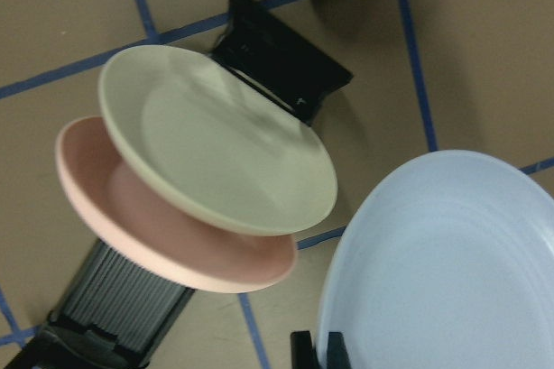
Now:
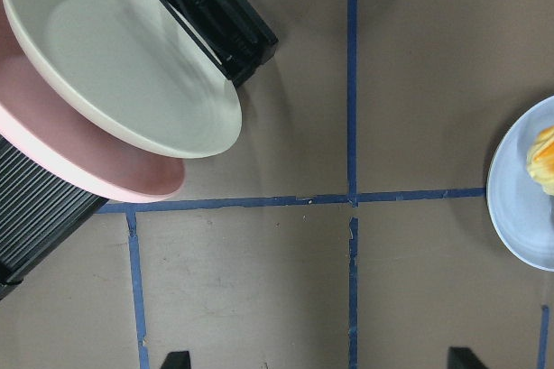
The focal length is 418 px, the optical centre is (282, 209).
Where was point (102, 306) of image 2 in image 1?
[228, 363]
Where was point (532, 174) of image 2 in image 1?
out of view
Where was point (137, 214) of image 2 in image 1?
hidden
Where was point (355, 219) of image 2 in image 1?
hidden
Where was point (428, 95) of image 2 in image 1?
[500, 75]
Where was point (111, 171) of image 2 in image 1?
[248, 267]
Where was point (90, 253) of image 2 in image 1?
[206, 319]
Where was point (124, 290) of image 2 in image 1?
[246, 344]
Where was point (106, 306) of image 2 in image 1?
[232, 363]
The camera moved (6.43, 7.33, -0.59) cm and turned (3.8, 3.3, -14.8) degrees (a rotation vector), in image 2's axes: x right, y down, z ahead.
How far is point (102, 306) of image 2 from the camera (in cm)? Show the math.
Match in image 1: (228, 363)
Lens distortion: small
Corrected for the turn = (228, 363) rotated by (-3.8, -3.3, 14.8) degrees = (159, 374)
Parallax in y = 374 - 306 = 68 px
Pixels from centre = 374 - 209 = 165 px
Depth = (focal length * move down - pixels from centre * move ahead) / parallax = (418 * 7.33 - 165 * (-0.59)) / 68 = (3063.94 - (-97.35)) / 68 = 3161.29 / 68 = 46.5 cm
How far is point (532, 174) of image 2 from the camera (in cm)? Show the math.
Match in image 1: out of view, so can't triangulate
Depth by eye: about 46.2 cm
